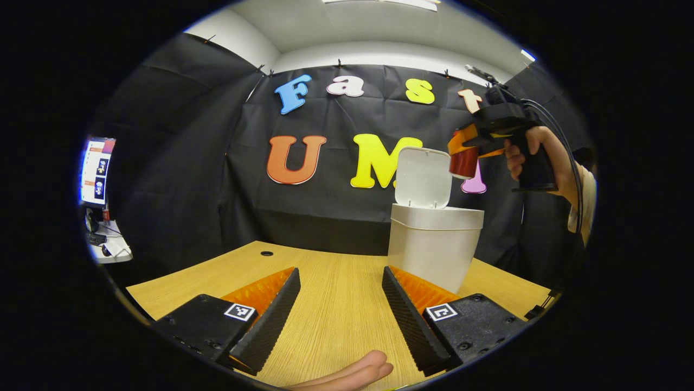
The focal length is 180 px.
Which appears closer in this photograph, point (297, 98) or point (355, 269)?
point (355, 269)

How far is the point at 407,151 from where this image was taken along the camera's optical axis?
1.546 feet

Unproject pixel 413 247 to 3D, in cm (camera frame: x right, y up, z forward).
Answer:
(13.1, -10.5, 30.8)

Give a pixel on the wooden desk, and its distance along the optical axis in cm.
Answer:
[336, 304], 35.9 cm

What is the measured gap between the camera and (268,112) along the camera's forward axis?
2.703 ft

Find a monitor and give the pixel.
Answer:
[95, 171]

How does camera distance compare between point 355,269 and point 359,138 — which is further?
point 359,138

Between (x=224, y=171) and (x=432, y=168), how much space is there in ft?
3.136

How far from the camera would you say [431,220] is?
0.962 ft

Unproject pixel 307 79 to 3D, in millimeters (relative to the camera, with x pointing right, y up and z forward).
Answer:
(-251, 888, 854)

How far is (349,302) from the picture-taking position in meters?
0.374

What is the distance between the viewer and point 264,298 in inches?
3.40

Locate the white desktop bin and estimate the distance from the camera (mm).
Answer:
(434,250), 295 mm

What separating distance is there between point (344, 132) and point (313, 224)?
543 mm

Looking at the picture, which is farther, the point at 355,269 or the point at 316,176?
the point at 316,176

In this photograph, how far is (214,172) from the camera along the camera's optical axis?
0.705 meters

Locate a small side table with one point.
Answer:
[121,256]

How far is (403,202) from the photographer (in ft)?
1.604

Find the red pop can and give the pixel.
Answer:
(463, 163)

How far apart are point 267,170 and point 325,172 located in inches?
11.63

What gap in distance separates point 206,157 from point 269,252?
62.2 cm

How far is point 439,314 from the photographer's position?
0.062m
